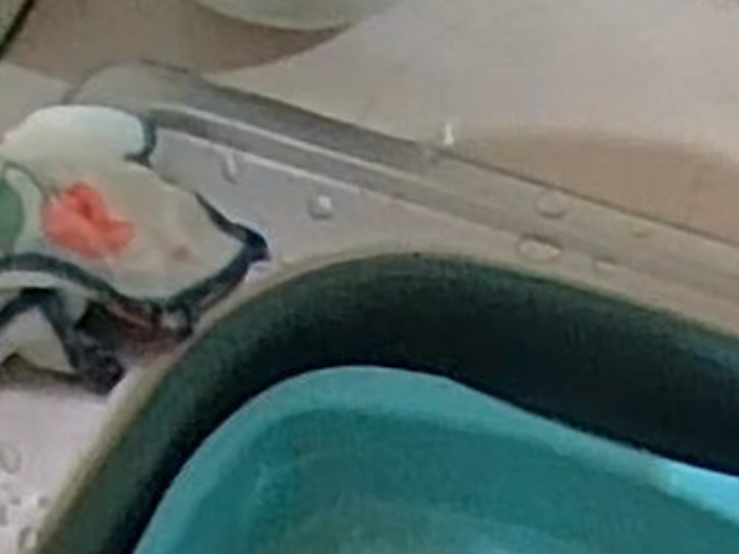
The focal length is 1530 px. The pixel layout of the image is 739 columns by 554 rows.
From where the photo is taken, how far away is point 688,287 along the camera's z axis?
552mm

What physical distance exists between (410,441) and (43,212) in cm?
16.6

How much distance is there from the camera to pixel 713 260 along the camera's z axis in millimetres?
558

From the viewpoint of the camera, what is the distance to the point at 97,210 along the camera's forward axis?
1.736ft

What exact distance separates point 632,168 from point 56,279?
0.214m

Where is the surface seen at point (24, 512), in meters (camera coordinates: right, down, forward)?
(-0.113, 0.078, 0.526)

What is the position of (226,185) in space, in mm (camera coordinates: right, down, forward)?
(-53, -34, 582)

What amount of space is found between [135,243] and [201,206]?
34 mm

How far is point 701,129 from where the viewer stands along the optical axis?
58.6 cm

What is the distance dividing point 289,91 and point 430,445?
0.148 metres

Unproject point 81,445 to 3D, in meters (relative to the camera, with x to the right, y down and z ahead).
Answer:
(-0.099, 0.058, 0.548)

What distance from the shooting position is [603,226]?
0.564 m

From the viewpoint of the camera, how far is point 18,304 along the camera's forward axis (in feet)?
1.731

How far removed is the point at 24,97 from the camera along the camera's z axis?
61.6 centimetres

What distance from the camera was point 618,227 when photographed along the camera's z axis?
0.563m

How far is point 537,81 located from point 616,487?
6.33 inches

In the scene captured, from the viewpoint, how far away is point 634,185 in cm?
57.3

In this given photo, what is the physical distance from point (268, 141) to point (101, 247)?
9.0 cm
